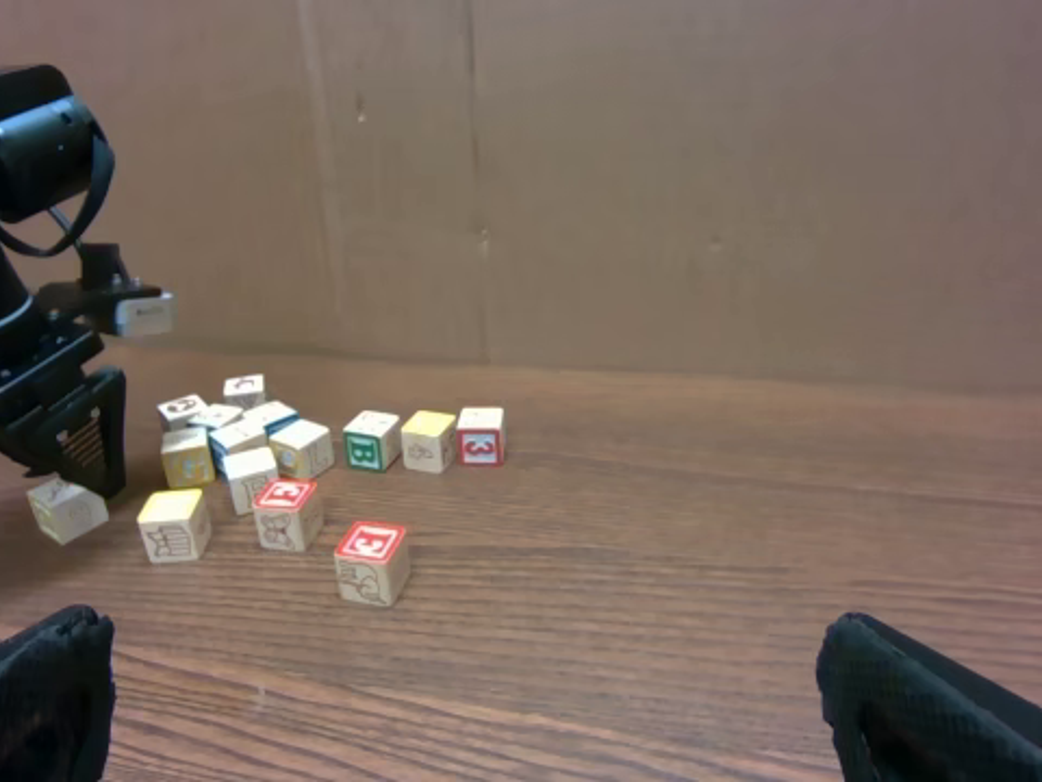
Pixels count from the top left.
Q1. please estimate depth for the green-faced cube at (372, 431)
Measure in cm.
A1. 48.6

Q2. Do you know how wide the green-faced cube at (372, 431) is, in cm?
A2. 3.8

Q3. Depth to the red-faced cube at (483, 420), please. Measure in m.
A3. 0.490

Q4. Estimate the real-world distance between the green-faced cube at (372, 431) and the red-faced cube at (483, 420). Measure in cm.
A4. 7.7

